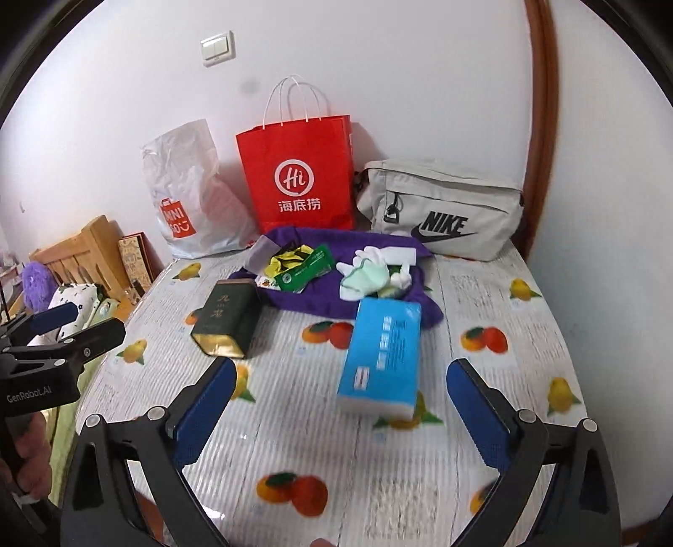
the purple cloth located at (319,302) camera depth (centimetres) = 40.5
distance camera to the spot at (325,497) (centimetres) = 21.5
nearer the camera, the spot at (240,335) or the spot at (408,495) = spot at (408,495)
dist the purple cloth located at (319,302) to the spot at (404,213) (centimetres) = 24.9
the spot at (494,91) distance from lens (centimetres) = 41.2
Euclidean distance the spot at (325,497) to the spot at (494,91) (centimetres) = 82.8
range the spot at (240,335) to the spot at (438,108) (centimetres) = 62.6
